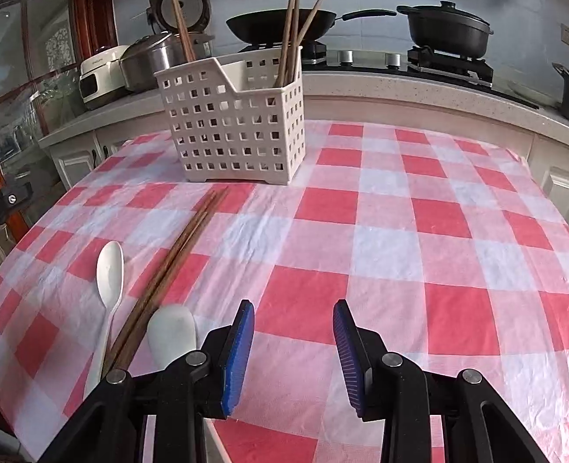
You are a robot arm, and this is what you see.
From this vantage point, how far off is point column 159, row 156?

17.1 inches

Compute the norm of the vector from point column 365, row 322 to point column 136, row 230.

9.6 inches

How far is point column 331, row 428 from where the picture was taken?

4.3 inches

